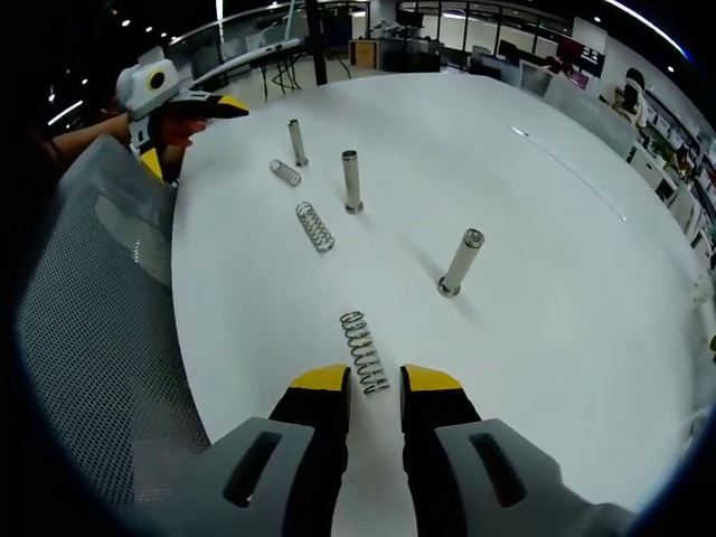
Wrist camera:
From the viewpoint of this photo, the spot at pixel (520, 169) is 0.259 metres away.
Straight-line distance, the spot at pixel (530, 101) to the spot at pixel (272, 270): 1.013 metres.
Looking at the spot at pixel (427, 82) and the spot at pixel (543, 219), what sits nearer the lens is the spot at pixel (543, 219).
